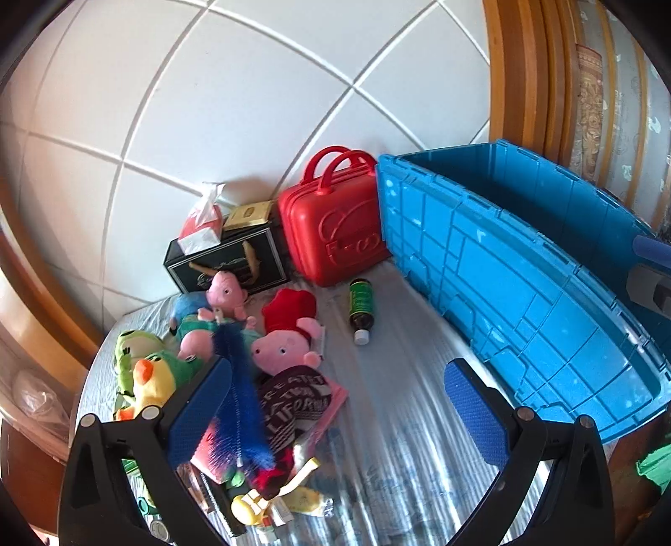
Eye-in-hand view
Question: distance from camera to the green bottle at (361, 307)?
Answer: 50.7 cm

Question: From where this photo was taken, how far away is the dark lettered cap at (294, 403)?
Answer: 28.0 cm

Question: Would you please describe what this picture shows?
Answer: A gripper reaches over a silvery surface holding a pile of plush toys, a small dark bottle, a red case, a black box and a large blue plastic bin against a white tiled wall.

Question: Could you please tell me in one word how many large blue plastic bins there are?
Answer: One

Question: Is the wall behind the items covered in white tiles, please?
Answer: Yes, the wall is covered in white tiles.

